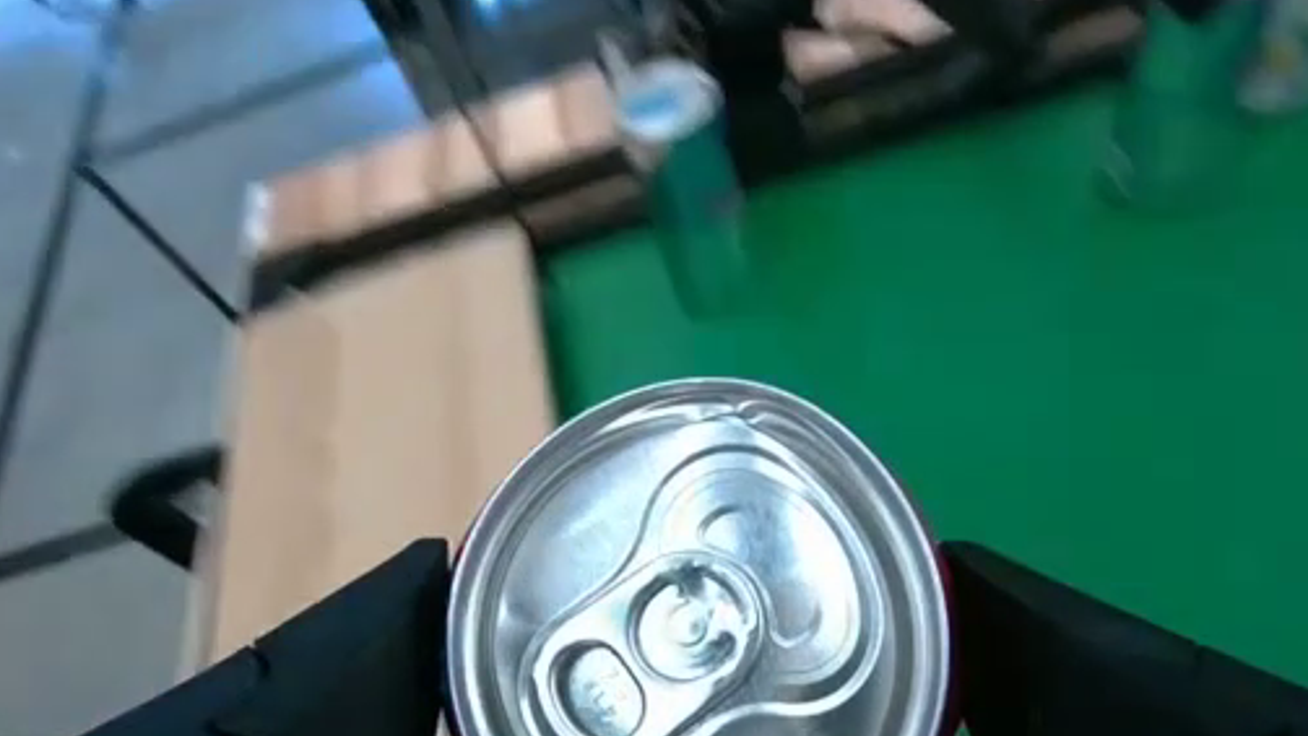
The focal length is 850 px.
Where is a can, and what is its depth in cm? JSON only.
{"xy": [700, 651], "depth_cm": 9.1}
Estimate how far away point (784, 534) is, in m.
0.10
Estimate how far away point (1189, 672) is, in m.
0.07
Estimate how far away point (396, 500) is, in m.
0.44
